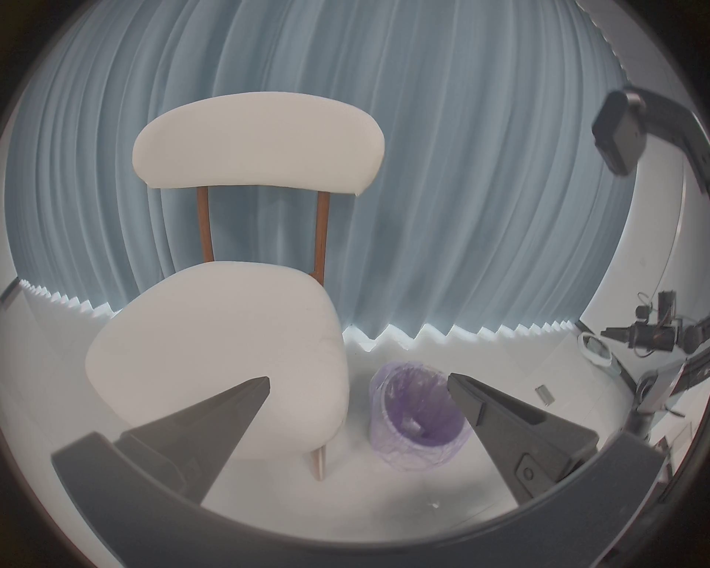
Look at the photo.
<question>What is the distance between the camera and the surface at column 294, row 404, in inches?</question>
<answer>That's 7.3 in.</answer>
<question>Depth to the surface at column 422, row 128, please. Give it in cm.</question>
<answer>The surface at column 422, row 128 sits about 43.2 cm away.</answer>
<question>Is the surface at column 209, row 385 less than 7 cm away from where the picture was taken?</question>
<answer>no</answer>
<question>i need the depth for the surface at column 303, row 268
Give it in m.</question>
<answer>I'd say 0.713 m.</answer>
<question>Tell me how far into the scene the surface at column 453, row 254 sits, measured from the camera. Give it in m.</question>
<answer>0.655 m.</answer>
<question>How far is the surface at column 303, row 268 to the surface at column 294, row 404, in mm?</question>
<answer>575 mm</answer>
